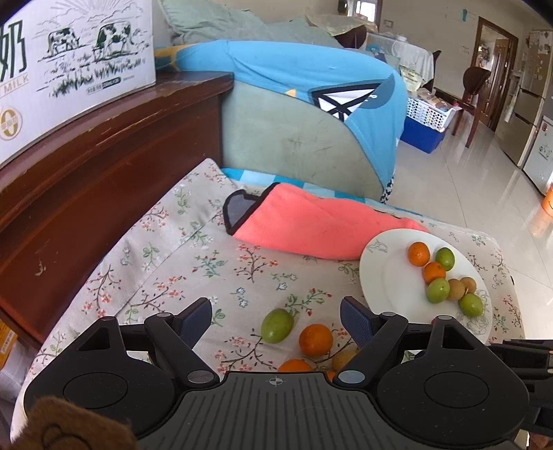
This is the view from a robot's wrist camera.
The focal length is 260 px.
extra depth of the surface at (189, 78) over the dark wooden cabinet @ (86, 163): 14 centimetres.
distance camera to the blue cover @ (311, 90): 35 centimetres.
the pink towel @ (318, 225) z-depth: 33 centimetres.
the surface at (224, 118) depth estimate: 44 centimetres.
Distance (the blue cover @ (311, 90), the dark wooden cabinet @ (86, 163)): 33 centimetres.
